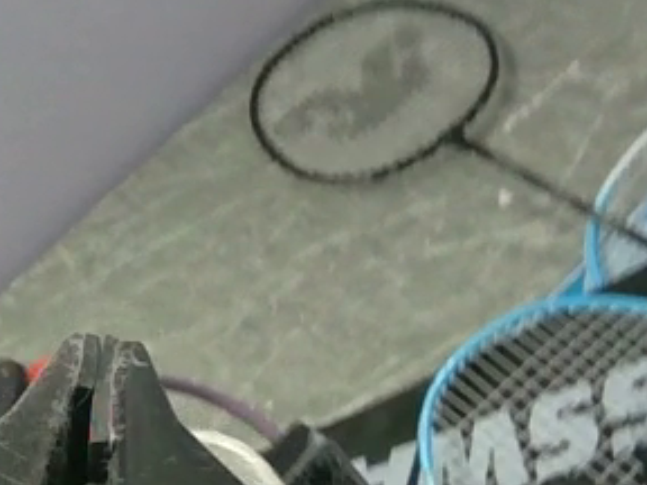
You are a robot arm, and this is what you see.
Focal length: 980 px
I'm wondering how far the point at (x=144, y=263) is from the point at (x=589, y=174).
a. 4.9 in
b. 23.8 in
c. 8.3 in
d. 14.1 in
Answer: d
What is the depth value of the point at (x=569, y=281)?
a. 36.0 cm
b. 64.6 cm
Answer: b
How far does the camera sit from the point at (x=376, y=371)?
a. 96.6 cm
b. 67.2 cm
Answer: b
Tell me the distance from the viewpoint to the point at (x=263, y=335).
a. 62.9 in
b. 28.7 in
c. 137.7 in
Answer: b
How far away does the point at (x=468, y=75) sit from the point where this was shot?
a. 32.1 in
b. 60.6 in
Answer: a
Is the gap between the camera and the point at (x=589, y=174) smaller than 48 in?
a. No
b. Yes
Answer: b
